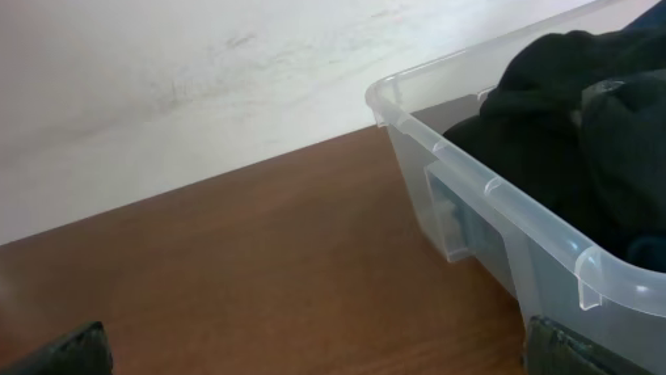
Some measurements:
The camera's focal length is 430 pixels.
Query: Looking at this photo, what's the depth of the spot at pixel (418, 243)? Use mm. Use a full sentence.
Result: Measured from the camera, the spot at pixel (418, 243) is 380 millimeters away.
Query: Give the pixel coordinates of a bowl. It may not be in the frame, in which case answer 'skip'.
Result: skip
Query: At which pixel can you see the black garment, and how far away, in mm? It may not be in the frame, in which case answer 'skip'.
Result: (633, 138), 184 millimeters
